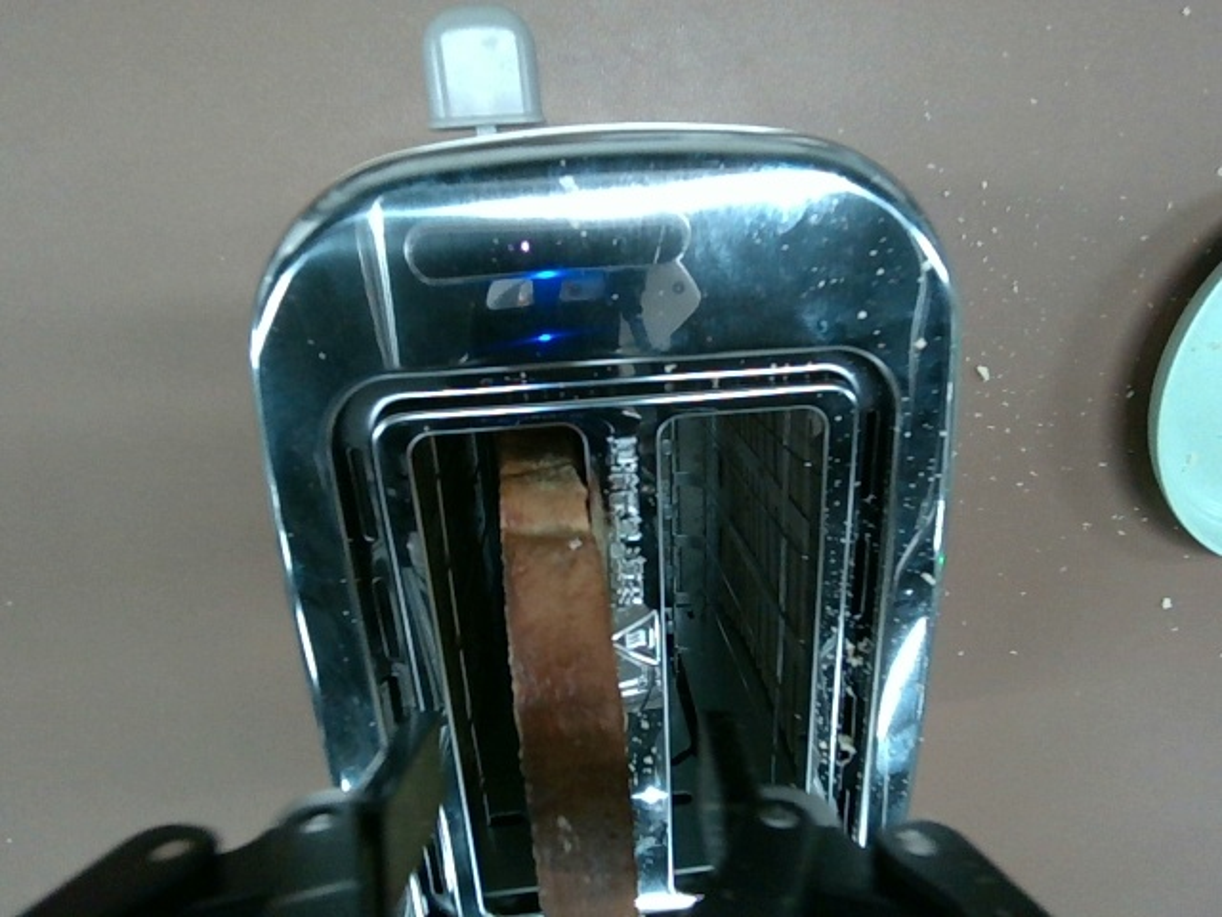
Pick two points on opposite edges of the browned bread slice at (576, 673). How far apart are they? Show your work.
Actual size ≈ 1.8 cm
Edge pixels: (512, 681), (616, 669)
Size in pixels = √((616 - 512)² + (681 - 669)²) = 105 px
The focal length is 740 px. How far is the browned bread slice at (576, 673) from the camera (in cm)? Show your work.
Distance = focal length × actual size / size in pixels = 740 × 1.8 / 105 = 12.7 cm
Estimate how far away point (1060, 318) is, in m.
0.344
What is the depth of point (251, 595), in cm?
35.3
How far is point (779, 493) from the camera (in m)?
0.192
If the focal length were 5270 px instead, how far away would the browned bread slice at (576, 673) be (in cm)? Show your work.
Distance = focal length × actual size / size in pixels = 5270 × 1.8 / 105 = 90.3 cm
